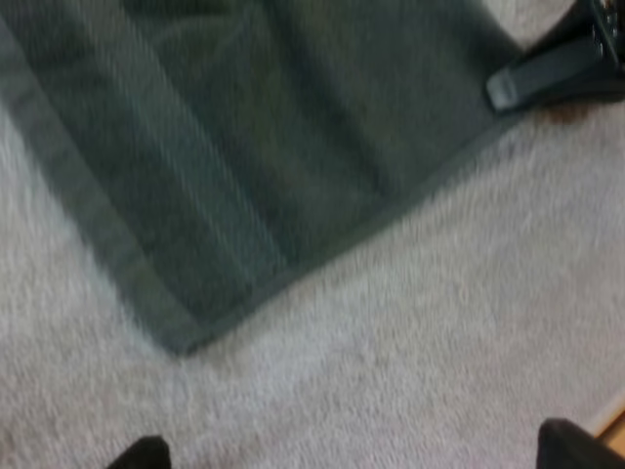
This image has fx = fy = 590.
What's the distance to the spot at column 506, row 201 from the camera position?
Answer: 33.1 centimeters
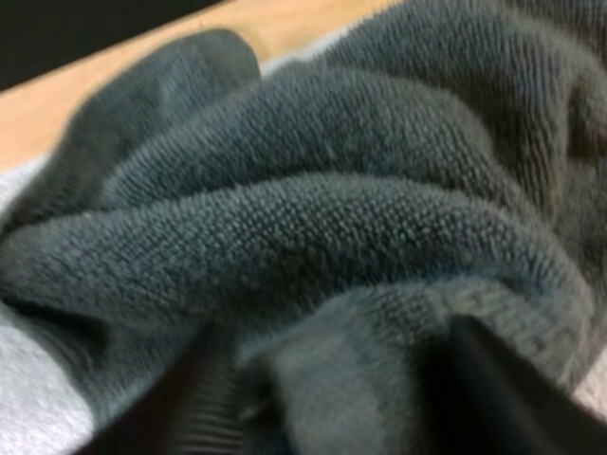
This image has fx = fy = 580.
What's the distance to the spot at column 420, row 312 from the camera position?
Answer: 11.6 centimeters
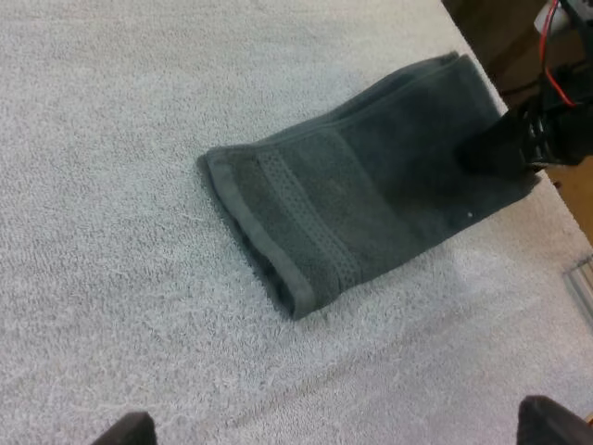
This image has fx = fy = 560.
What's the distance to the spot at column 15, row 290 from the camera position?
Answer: 29.6 centimeters
